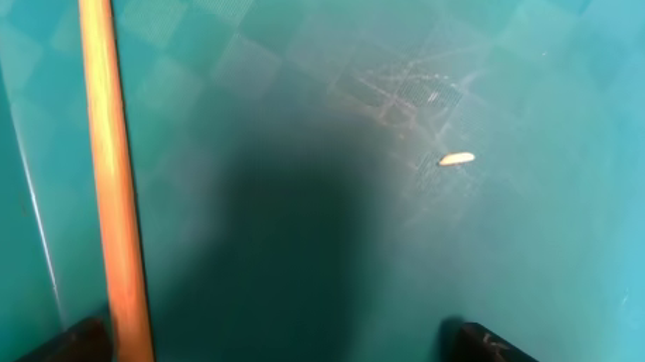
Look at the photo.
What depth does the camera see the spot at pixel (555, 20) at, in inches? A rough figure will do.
4
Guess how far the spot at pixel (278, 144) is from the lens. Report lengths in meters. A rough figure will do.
0.10
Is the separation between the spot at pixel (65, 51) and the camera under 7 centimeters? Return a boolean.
false
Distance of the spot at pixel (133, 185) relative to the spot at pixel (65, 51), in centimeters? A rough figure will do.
4
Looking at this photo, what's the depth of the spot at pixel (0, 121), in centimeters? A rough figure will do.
10
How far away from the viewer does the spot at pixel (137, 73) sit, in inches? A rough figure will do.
4
